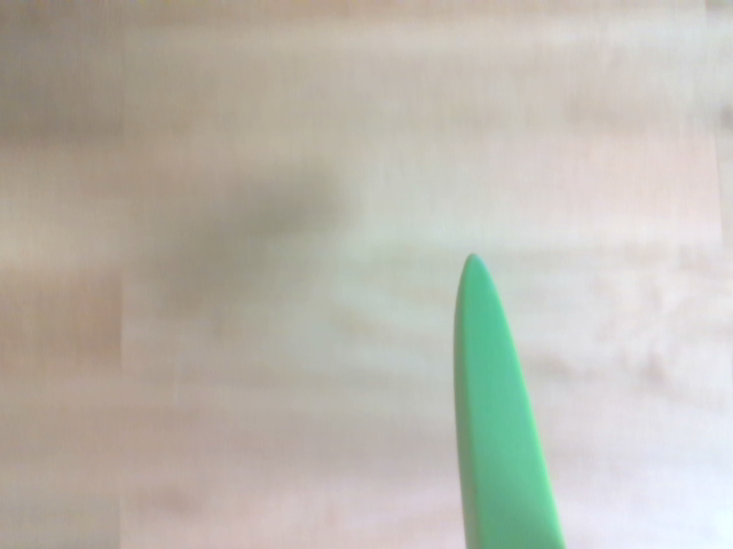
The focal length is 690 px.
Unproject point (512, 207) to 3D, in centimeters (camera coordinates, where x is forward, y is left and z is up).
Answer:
(28.5, -5.9, 2.5)

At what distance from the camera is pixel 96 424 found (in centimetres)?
28.0

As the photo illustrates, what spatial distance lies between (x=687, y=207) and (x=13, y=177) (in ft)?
0.91

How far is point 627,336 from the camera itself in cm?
28.0

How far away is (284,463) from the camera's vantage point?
27.8cm

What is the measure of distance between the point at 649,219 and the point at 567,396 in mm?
80

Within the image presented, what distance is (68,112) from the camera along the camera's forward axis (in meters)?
0.29

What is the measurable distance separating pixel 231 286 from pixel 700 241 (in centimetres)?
19.1

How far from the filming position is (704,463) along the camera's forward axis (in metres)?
0.28

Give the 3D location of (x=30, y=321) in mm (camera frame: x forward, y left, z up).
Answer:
(283, 136, -22)

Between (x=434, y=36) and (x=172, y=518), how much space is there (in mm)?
223

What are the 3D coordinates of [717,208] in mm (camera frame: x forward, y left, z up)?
(284, -141, 24)

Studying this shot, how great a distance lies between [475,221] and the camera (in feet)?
0.94

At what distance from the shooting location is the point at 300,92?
0.29 m

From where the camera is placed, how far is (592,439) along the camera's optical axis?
277 mm

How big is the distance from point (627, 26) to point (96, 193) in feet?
0.76

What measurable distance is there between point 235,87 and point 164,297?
9.2cm

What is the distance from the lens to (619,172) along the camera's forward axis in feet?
0.94
